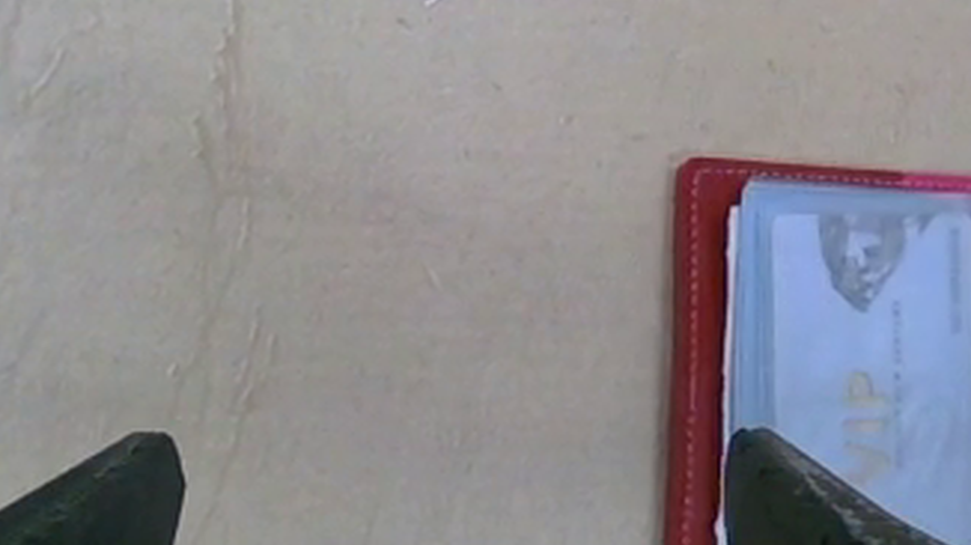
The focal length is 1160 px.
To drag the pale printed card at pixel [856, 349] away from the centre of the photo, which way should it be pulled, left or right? right
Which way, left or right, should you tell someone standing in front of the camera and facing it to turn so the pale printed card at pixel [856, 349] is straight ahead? left
